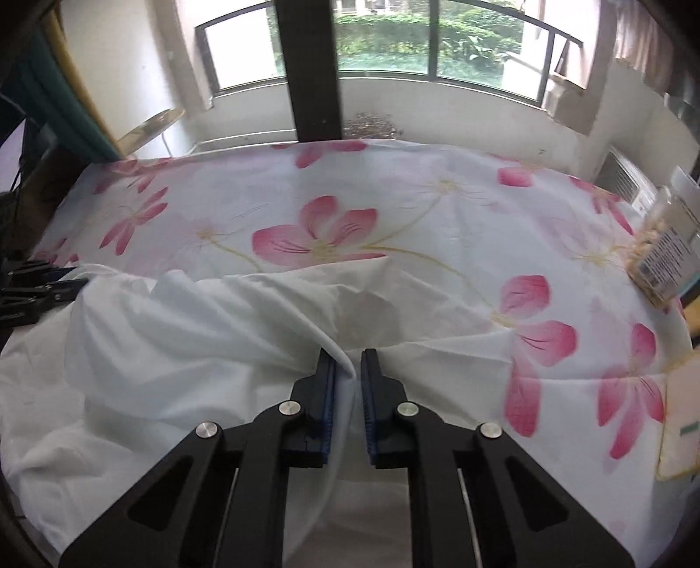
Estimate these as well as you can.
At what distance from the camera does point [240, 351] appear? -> 11.2 cm
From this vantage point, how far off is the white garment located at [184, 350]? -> 10.9 cm
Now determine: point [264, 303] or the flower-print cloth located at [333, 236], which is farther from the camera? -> the flower-print cloth located at [333, 236]
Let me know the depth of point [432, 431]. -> 6.6 cm
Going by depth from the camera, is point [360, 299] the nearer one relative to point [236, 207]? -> yes
